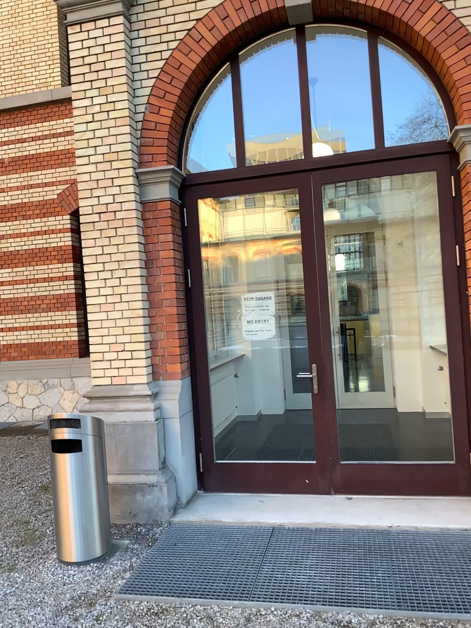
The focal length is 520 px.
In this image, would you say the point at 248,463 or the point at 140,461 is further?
the point at 248,463

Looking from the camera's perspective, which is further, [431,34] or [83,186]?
[83,186]

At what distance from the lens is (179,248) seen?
459 centimetres

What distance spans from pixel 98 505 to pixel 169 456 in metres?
0.86

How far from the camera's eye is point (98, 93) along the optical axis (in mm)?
4430

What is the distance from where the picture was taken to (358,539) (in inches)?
139

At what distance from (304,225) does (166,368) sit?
1690 mm

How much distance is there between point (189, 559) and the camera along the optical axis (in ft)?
11.2

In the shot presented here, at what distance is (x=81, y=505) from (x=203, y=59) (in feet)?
12.1

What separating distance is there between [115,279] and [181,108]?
158 cm

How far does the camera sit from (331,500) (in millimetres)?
4207

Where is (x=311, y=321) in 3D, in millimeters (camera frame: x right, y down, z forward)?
(654, 121, 4402)

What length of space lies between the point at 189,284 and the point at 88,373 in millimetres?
1170

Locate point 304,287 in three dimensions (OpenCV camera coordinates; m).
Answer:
(0.60, -0.17, 4.45)

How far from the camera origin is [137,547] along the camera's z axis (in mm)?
3684

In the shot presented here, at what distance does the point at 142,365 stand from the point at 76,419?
2.87 feet

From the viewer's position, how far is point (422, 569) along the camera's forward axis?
3.09m

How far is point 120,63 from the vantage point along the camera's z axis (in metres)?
4.39

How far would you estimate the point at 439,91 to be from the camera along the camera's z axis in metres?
4.11

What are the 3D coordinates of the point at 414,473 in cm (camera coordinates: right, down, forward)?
(146, 135, 420)
